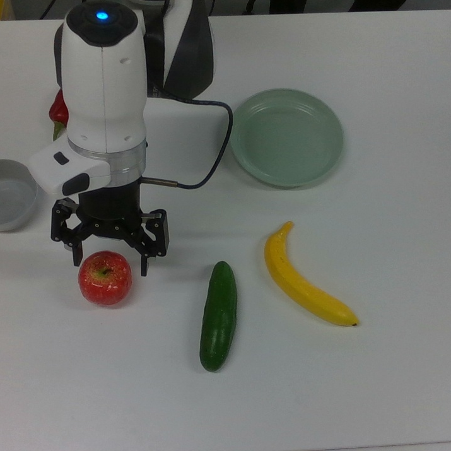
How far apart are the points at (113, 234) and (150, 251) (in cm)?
5.3
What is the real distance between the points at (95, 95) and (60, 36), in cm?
11.0
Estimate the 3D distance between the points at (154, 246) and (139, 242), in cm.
2.4
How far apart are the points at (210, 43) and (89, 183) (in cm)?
20.7
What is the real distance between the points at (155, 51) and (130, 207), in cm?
18.1
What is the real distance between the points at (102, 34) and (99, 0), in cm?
5.3
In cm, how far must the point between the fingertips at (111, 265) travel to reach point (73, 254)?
5.4
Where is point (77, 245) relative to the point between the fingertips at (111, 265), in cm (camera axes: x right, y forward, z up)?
-4.1, -2.4, 2.9
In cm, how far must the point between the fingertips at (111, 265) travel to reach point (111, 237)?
6.5
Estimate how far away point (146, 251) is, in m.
0.73
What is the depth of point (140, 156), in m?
0.63
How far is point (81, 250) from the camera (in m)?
0.77
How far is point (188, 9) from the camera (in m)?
0.63
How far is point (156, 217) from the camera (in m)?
0.70
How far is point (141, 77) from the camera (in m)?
0.56
